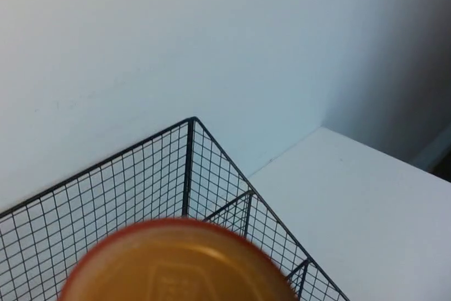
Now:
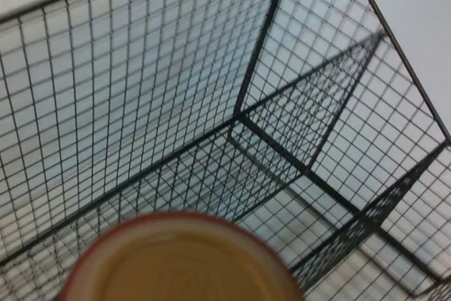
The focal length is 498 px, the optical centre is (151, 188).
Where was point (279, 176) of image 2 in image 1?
hidden
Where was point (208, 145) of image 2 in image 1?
hidden
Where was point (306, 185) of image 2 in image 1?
out of view
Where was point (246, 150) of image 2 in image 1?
hidden
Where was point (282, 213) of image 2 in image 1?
out of view
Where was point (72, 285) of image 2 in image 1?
on the gripper
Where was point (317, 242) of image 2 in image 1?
out of view
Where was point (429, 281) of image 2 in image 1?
out of view
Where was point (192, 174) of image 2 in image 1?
out of view
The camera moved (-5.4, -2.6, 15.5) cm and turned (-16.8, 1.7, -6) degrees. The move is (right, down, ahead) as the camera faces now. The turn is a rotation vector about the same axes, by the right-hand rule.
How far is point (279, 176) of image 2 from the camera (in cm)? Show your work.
Same point in image 1: hidden, so can't triangulate
Depth ≈ 52.1 cm
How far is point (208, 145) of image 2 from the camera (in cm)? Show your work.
Same point in image 1: hidden, so can't triangulate
Depth ≈ 53.5 cm
